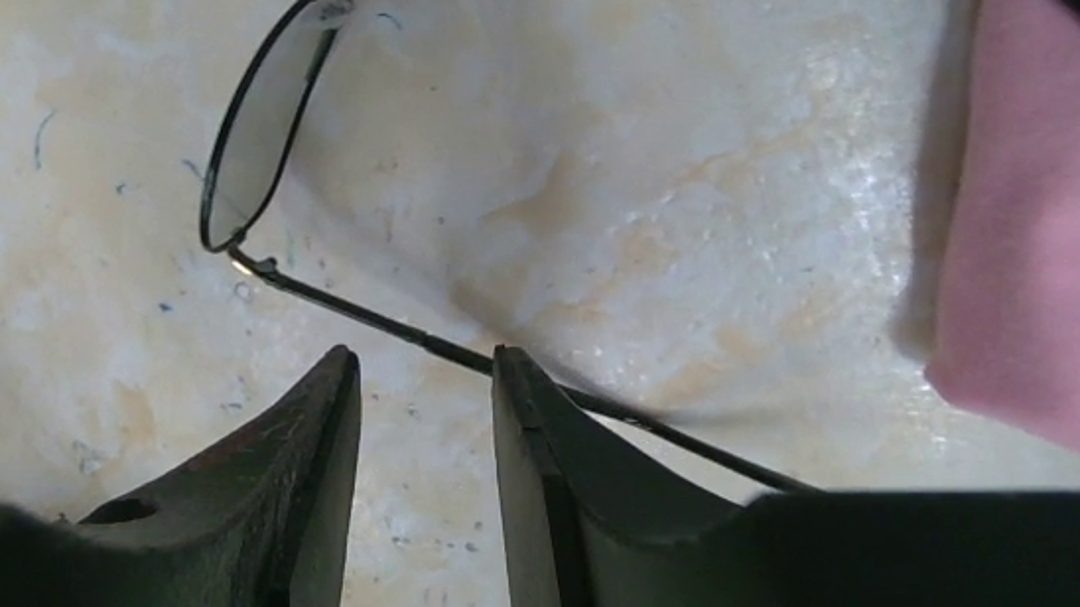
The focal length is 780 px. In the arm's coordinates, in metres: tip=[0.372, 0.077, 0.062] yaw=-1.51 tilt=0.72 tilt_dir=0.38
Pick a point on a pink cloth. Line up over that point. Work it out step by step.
Pink cloth: at (1008, 345)
Where the gripper would land: (482, 299)
Gap right in the picture: about 0.107 m
Gap up in the picture: about 0.006 m (measured parallel to the ground, though from here the point appears below the landing spot)
Picture right, in the arm's axes = (cos(yaw), sin(yaw)) = (cos(-1.51), sin(-1.51)) = (0.061, -0.998)
Picture up, in the arm's axes = (-sin(yaw), cos(yaw)) = (0.998, 0.061)
Move = gap right * picture right + gap up * picture up = 0.107 * (0.061, -0.998) + 0.006 * (0.998, 0.061) = (0.013, -0.106) m
Target = tip + move = (0.372, 0.077) + (0.013, -0.106) = (0.385, -0.029) m
Distance to move = sqrt(0.013^2 + (-0.106)^2) = 0.107 m
Lined up already (within 0.02 m)? 0.107 >= 0.02, so no
